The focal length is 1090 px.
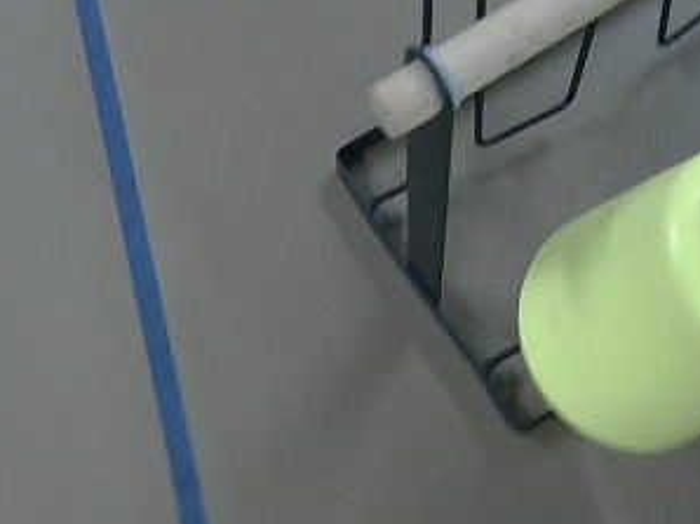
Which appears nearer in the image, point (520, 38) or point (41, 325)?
point (520, 38)

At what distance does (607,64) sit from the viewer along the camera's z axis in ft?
1.501

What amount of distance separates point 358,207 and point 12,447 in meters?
0.164

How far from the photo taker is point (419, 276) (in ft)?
1.331

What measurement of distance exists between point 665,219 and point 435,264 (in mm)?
121

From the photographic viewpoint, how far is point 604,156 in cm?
44.4

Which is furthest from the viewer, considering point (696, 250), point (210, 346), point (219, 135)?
point (219, 135)

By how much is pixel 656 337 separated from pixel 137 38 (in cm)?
28.4

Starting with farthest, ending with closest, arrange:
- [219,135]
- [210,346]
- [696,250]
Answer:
1. [219,135]
2. [210,346]
3. [696,250]

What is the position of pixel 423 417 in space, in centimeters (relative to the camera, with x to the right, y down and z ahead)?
(2.8, 5.9, 41.6)

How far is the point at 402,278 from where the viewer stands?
432 millimetres

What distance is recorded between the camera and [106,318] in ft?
1.426

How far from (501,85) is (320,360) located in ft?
0.453

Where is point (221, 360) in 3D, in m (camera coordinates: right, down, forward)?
(-0.050, 0.039, 0.426)

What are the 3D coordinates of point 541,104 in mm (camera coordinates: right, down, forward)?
(79, -65, 452)

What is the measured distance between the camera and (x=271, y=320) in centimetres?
43.0

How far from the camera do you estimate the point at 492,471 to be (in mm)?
409

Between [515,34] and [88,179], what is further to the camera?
[88,179]

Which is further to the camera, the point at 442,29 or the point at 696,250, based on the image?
the point at 442,29

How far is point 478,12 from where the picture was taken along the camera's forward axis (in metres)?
0.465

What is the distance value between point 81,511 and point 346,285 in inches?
5.22

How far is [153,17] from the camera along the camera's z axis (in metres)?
0.476

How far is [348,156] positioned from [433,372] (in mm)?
95
